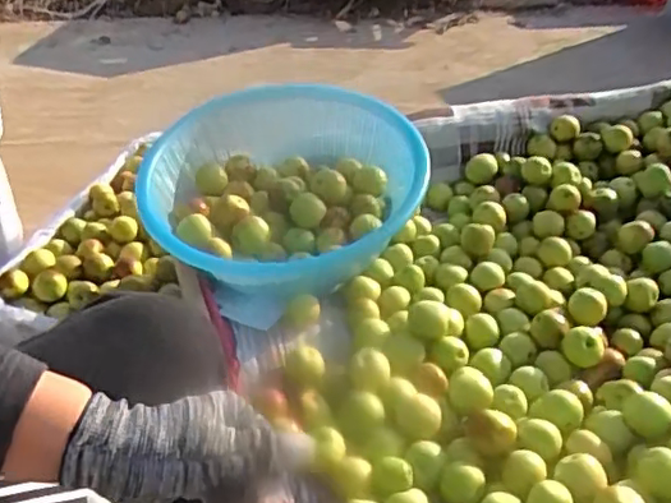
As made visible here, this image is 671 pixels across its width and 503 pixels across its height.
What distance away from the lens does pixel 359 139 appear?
2.659 feet

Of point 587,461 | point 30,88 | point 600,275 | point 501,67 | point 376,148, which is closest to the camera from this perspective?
point 587,461

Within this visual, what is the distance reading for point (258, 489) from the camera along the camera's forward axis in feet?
1.328

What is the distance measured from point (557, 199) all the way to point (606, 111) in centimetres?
17.8

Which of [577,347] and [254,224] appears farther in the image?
[254,224]

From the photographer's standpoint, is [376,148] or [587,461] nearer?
[587,461]

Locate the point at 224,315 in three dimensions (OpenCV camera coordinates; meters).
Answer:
(-0.104, 0.061, 0.677)

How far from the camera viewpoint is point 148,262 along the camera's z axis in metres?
0.870

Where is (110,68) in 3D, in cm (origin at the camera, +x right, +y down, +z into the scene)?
(-55.1, -44.9, 178.3)

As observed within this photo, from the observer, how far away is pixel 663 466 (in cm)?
49.1

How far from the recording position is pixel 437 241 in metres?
0.743

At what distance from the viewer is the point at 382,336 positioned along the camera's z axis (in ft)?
2.088

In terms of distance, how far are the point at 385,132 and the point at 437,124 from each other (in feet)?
0.247

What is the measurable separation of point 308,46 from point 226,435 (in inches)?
62.84

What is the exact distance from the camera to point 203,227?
27.38 inches

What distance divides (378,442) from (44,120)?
123.2 centimetres

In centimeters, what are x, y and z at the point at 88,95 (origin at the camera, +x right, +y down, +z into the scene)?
(-54.3, -34.5, 160.3)

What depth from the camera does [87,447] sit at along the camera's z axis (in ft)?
1.241

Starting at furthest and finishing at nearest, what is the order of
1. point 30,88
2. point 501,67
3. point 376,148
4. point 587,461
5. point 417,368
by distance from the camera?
point 501,67 > point 30,88 > point 376,148 > point 417,368 > point 587,461

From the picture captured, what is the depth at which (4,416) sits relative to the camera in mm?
367

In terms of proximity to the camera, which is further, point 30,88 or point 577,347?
point 30,88

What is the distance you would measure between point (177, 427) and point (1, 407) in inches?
3.47

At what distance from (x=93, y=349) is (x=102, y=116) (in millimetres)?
1135
